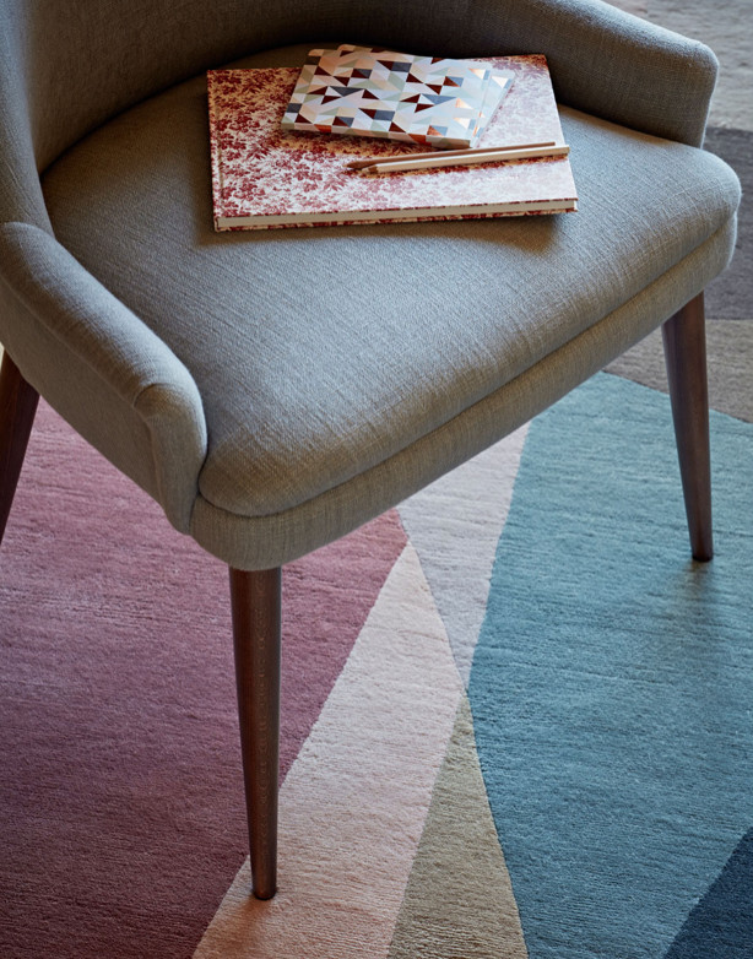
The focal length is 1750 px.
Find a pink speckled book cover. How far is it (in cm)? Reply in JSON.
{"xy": [344, 194], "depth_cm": 143.7}
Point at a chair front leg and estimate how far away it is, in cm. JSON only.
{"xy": [258, 710], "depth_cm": 137.4}
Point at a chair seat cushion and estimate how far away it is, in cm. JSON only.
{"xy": [363, 292], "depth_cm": 137.4}
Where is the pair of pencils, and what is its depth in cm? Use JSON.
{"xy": [458, 157], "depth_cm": 145.5}
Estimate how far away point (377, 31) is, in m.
1.656
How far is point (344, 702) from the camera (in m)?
1.613
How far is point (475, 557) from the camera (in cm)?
174.1
